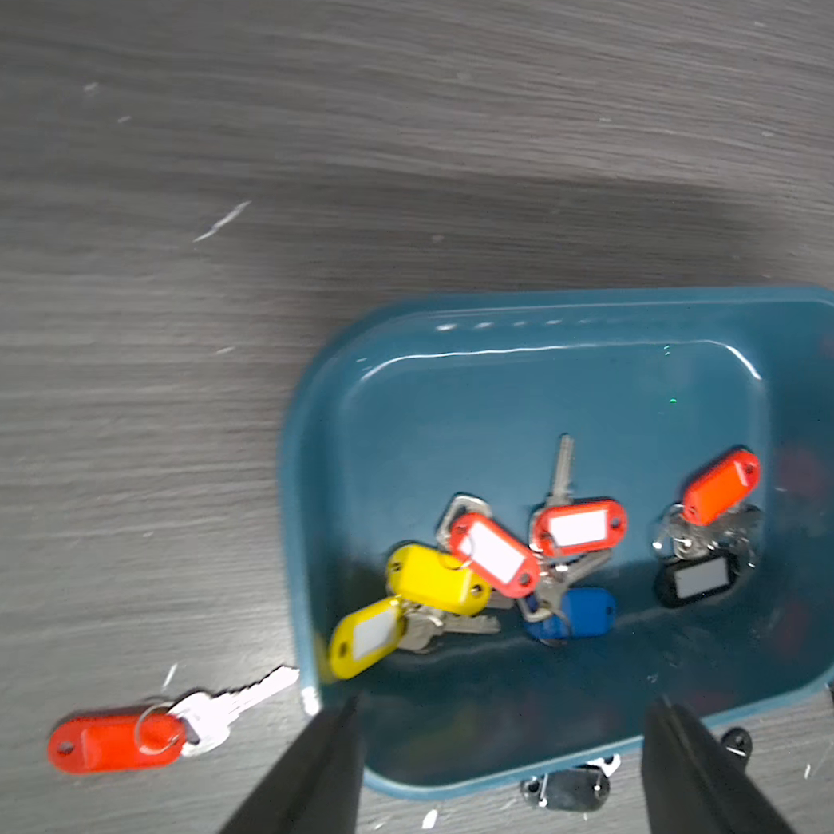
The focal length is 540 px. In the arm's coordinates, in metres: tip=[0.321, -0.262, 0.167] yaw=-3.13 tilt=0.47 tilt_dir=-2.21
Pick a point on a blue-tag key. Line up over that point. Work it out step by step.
Blue-tag key: at (587, 615)
Going straight down, the gripper lands at: (388, 532)
Error right in the image ~ 0.093 m
Error up in the image ~ -0.045 m
Image right, in the arm's axes = (cos(yaw), sin(yaw)) = (cos(-3.13), sin(-3.13)) = (-1.000, -0.012)
Image up, in the arm's axes = (-sin(yaw), cos(yaw)) = (0.012, -1.000)
Move = error right * image right + error up * image up = 0.093 * (-1.000, -0.012) + (-0.045) * (0.012, -1.000) = (-0.094, 0.044) m
Target = tip + move = (0.321, -0.262) + (-0.094, 0.044) = (0.227, -0.218) m
Length of the move = sqrt((-0.094)**2 + 0.044**2) = 0.104 m
Lined up before the move (within 0.02 m)? 0.104 >= 0.02, so no
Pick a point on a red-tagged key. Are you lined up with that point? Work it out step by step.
Red-tagged key: at (487, 548)
Going straight down, the gripper lands at: (388, 532)
Error right in the image ~ 0.043 m
Error up in the image ~ -0.009 m
Image right, in the arm's axes = (cos(yaw), sin(yaw)) = (cos(-3.13), sin(-3.13)) = (-1.000, -0.012)
Image up, in the arm's axes = (-sin(yaw), cos(yaw)) = (0.012, -1.000)
Move = error right * image right + error up * image up = 0.043 * (-1.000, -0.012) + (-0.009) * (0.012, -1.000) = (-0.043, 0.008) m
Target = tip + move = (0.321, -0.262) + (-0.043, 0.008) = (0.278, -0.254) m
Length of the move = sqrt((-0.043)**2 + 0.008**2) = 0.044 m
Lined up (within 0.02 m)? 0.044 >= 0.02, so no
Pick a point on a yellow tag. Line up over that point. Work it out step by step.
Yellow tag: at (428, 575)
Going straight down, the gripper lands at: (388, 532)
Error right in the image ~ 0.016 m
Error up in the image ~ -0.017 m
Image right, in the arm's axes = (cos(yaw), sin(yaw)) = (cos(-3.13), sin(-3.13)) = (-1.000, -0.012)
Image up, in the arm's axes = (-sin(yaw), cos(yaw)) = (0.012, -1.000)
Move = error right * image right + error up * image up = 0.016 * (-1.000, -0.012) + (-0.017) * (0.012, -1.000) = (-0.016, 0.017) m
Target = tip + move = (0.321, -0.262) + (-0.016, 0.017) = (0.305, -0.245) m
Length of the move = sqrt((-0.016)**2 + 0.017**2) = 0.023 m
Lined up before the move (within 0.02 m)? 0.023 >= 0.02, so no
